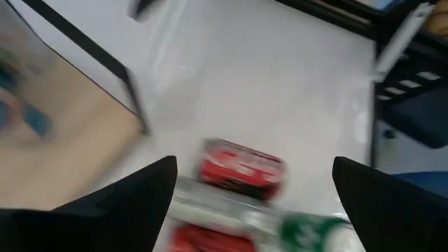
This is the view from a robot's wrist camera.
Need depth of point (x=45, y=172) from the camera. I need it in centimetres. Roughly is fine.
27 centimetres

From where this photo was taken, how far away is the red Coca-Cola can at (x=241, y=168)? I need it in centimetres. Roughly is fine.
30 centimetres

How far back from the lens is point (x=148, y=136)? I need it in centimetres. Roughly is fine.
35 centimetres

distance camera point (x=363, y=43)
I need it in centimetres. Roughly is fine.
50 centimetres

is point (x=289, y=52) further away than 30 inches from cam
no

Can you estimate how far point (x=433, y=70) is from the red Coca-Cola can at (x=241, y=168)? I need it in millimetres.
574 millimetres

